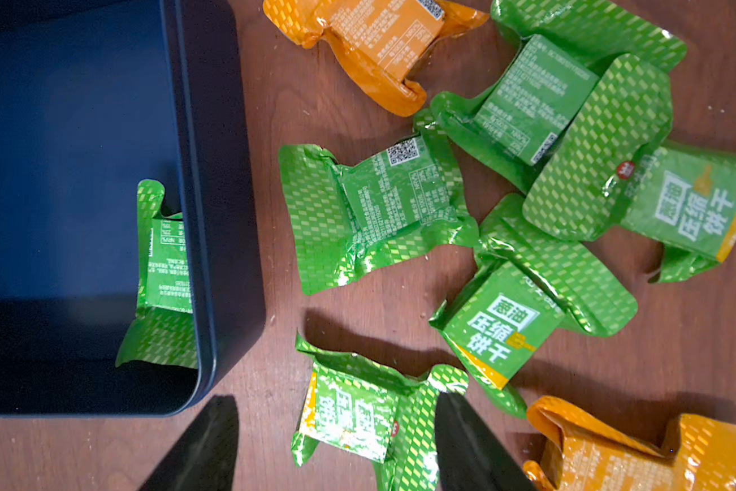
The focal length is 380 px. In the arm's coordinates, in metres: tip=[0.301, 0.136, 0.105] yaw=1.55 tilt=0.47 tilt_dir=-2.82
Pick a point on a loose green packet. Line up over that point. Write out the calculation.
Loose green packet: at (366, 427)
Where the gripper would land: (378, 310)
Gap right in the image ≈ -0.004 m
Gap up in the image ≈ -0.044 m
Image right, in the arm's axes = (cos(yaw), sin(yaw)) = (cos(1.55), sin(1.55)) = (0.021, 1.000)
Image up, in the arm's axes = (-sin(yaw), cos(yaw)) = (-1.000, 0.021)
Move = gap right × image right + gap up × image up = -0.004 × (0.021, 1.000) + (-0.044) × (-1.000, 0.021) = (0.044, -0.005) m
Target = tip + move = (0.301, 0.136) + (0.044, -0.005) = (0.345, 0.131) m
Distance to move = √(0.044² + (-0.005)²) = 0.044 m
Lined up before the move (within 0.02 m)? 0.044 ≥ 0.02, so no
